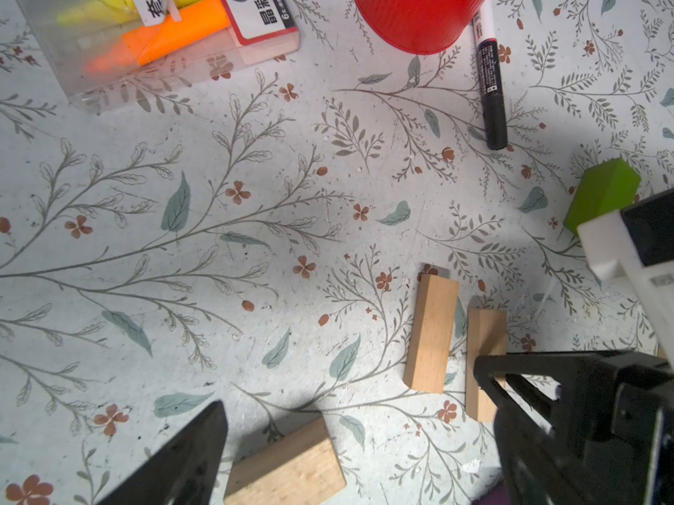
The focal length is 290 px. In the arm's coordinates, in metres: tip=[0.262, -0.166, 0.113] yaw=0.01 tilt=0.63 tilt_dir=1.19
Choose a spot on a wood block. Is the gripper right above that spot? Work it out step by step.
Wood block: at (290, 475)
Spot straight below the gripper: (316, 354)
Error right in the picture ≈ -0.018 m
Error up in the picture ≈ -0.057 m
Picture right, in the arm's axes = (cos(yaw), sin(yaw)) = (cos(0.01), sin(0.01)) = (1.000, 0.010)
Picture up, in the arm's axes = (-sin(yaw), cos(yaw)) = (-0.010, 1.000)
Move = error right × picture right + error up × picture up = -0.018 × (1.000, 0.010) + (-0.057) × (-0.010, 1.000) = (-0.017, -0.057) m
Goal = tip + move = (0.262, -0.166) + (-0.017, -0.057) = (0.245, -0.223) m
Distance to move = √((-0.017)² + (-0.057)²) = 0.059 m
Lined up (within 0.02 m)? 0.059 ≥ 0.02, so no
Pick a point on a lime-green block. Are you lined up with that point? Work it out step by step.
Lime-green block: at (610, 182)
Spot straight below the gripper: (316, 354)
Error right in the picture ≈ 0.239 m
Error up in the picture ≈ 0.122 m
Picture right, in the arm's axes = (cos(yaw), sin(yaw)) = (cos(0.01), sin(0.01)) = (1.000, 0.010)
Picture up, in the arm's axes = (-sin(yaw), cos(yaw)) = (-0.010, 1.000)
Move = error right × picture right + error up × picture up = 0.239 × (1.000, 0.010) + 0.122 × (-0.010, 1.000) = (0.238, 0.124) m
Goal = tip + move = (0.262, -0.166) + (0.238, 0.124) = (0.500, -0.042) m
Distance to move = √(0.238² + 0.124²) = 0.268 m
Lined up (within 0.02 m)? 0.268 ≥ 0.02, so no
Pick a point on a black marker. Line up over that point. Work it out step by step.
Black marker: at (482, 22)
Spot straight below the gripper: (316, 354)
Error right in the picture ≈ 0.132 m
Error up in the picture ≈ 0.245 m
Picture right, in the arm's axes = (cos(yaw), sin(yaw)) = (cos(0.01), sin(0.01)) = (1.000, 0.010)
Picture up, in the arm's axes = (-sin(yaw), cos(yaw)) = (-0.010, 1.000)
Move = error right × picture right + error up × picture up = 0.132 × (1.000, 0.010) + 0.245 × (-0.010, 1.000) = (0.130, 0.246) m
Goal = tip + move = (0.262, -0.166) + (0.130, 0.246) = (0.392, 0.080) m
Distance to move = √(0.130² + 0.246²) = 0.278 m
Lined up before the move (within 0.02 m)? 0.278 ≥ 0.02, so no
